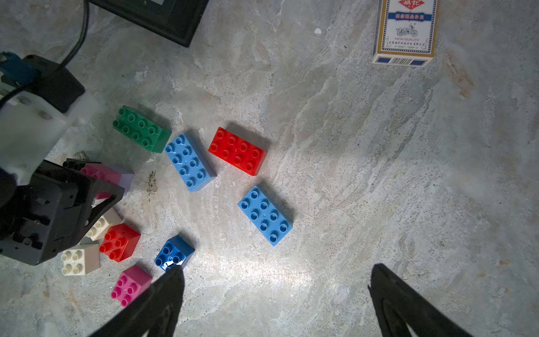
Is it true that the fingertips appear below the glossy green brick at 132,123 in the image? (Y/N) Y.
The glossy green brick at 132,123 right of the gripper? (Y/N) N.
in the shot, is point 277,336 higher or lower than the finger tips Lower.
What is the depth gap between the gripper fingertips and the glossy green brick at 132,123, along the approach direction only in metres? 0.174
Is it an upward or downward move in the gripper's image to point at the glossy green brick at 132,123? up
